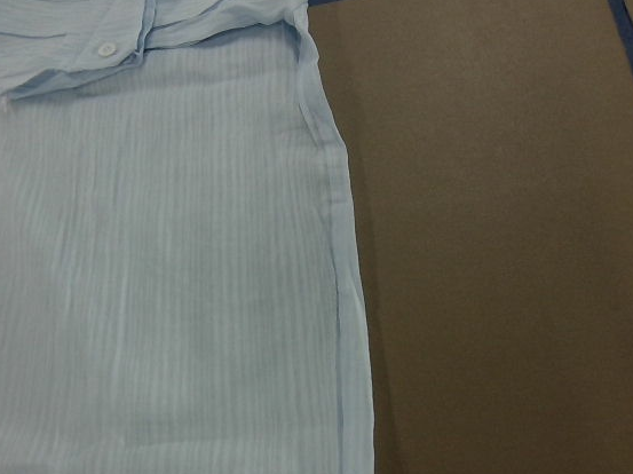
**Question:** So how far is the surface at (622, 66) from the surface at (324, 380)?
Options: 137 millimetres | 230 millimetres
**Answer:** 230 millimetres

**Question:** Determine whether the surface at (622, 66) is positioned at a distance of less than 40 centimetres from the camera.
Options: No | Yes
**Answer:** Yes

